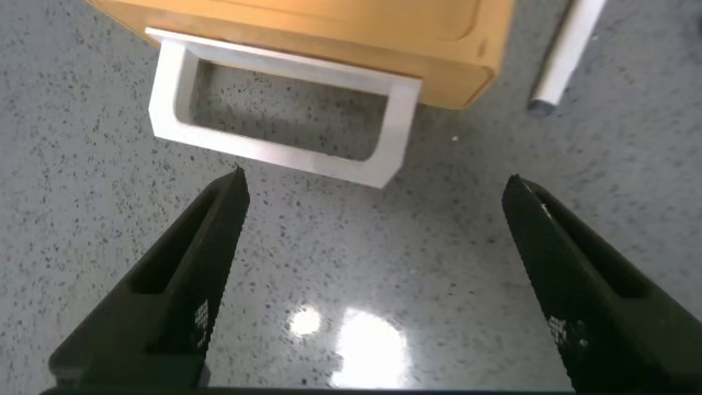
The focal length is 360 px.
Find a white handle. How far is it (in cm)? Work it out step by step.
Location: (187, 48)
Edge pixels: (154, 82), (408, 135)
Span in pixels = √((408 − 154)² + (135 − 82)²) = 259 px
True span ≈ 14.3 cm
Depth = focal length × true span ÷ span in pixels = 360 × 14.3 ÷ 259 = 19.9 cm
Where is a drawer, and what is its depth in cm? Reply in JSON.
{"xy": [432, 40], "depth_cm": 14.8}
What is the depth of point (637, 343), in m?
0.07
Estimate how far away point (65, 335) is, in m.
0.25
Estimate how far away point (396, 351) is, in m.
0.23
